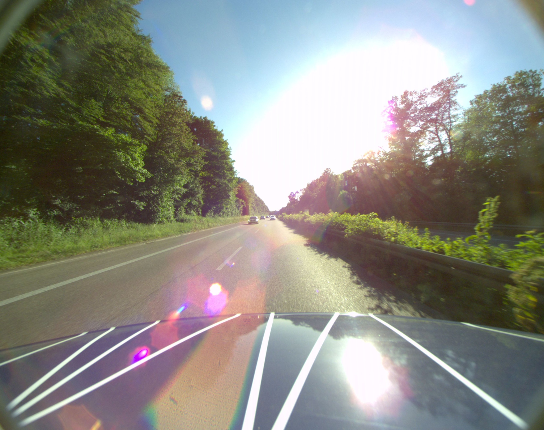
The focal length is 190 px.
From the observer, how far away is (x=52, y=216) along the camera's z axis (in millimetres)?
10636

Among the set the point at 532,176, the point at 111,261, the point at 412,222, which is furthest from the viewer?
the point at 412,222

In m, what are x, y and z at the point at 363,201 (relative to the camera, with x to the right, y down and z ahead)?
(19.88, -3.48, 42.04)

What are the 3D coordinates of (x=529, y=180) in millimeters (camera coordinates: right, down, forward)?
(19253, -2738, 14338)

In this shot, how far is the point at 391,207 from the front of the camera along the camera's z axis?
32080 millimetres

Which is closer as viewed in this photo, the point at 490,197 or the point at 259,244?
the point at 259,244

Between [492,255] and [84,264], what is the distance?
16.6 meters

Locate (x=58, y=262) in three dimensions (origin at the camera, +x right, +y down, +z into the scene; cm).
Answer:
(-824, 176, 734)

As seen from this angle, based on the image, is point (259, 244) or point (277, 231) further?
point (277, 231)

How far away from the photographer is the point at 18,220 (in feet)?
32.4

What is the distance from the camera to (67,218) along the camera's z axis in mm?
12033

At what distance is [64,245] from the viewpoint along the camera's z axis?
8749 mm

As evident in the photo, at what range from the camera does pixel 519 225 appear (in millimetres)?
14423

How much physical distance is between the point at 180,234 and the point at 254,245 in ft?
32.0

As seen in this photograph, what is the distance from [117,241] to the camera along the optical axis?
34.7 feet

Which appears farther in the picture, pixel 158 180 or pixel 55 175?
pixel 158 180

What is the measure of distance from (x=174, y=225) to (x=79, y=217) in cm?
828

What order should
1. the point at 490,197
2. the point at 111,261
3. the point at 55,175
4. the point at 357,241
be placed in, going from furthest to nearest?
the point at 490,197 > the point at 55,175 > the point at 111,261 > the point at 357,241

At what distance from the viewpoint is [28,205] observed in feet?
30.9

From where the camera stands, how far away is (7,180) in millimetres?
8881

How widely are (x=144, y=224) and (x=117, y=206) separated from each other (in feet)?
9.69

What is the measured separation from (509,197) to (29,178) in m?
33.2

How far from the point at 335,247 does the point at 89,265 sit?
377 inches
